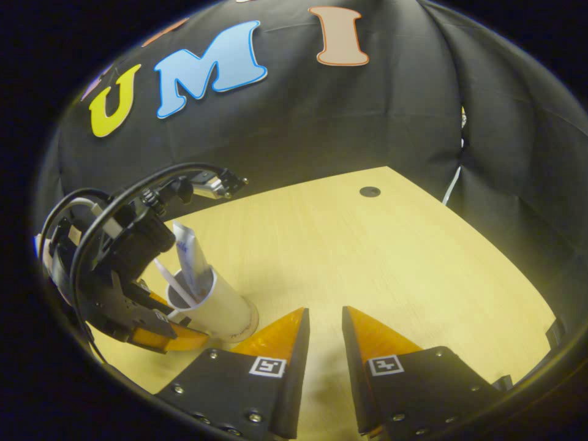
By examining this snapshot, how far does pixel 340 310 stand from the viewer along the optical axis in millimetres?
255

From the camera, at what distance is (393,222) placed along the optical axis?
38.4cm

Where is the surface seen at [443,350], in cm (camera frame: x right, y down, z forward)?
(6.7, 6.7, 5.4)

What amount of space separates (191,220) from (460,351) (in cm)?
72.2

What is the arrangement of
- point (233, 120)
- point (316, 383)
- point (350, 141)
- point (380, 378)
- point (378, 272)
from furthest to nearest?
1. point (350, 141)
2. point (233, 120)
3. point (378, 272)
4. point (316, 383)
5. point (380, 378)

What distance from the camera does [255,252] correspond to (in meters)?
0.404

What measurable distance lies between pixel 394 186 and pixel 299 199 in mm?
262

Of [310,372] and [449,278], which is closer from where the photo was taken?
[310,372]

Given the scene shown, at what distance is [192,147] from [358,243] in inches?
20.61

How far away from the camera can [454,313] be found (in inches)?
7.51

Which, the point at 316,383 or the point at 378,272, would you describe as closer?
the point at 316,383

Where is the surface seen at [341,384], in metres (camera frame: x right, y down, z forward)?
(0.048, 0.223, 0.160)

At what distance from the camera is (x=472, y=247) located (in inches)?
10.68

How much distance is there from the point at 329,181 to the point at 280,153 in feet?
0.552

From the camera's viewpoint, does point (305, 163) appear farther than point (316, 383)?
Yes

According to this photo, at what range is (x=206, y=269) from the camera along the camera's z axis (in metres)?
0.206

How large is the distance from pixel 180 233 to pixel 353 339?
0.185 metres

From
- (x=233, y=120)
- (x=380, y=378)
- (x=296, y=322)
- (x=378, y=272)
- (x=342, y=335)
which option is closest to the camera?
(x=380, y=378)

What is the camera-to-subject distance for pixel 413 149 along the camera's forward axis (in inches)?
20.02

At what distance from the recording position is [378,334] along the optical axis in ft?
0.294

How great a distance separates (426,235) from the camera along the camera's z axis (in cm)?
33.0

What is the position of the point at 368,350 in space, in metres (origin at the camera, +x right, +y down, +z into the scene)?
(0.036, 0.074, 0.077)

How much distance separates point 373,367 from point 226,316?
196mm
